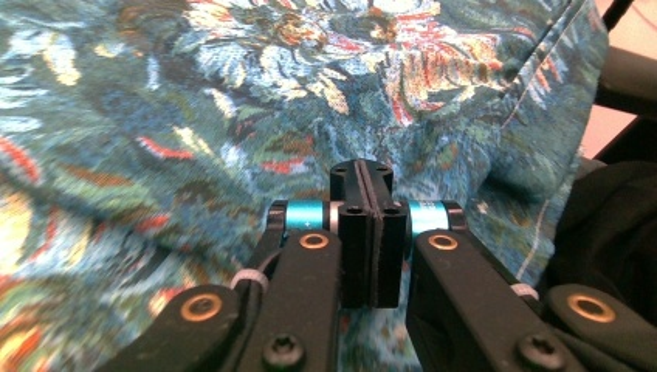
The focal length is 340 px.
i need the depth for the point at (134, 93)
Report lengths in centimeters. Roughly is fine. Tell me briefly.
I'd say 12 centimetres.
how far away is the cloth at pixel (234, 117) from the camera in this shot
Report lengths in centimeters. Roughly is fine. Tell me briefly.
The camera is 13 centimetres from the cloth at pixel (234, 117).
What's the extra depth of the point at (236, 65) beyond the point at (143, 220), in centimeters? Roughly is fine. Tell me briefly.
My estimate is 4 centimetres.
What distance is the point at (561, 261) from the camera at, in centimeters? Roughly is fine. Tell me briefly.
About 21 centimetres.
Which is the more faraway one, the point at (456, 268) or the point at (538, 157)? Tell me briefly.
That's the point at (538, 157).
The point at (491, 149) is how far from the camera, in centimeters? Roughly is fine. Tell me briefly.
It's roughly 13 centimetres from the lens.
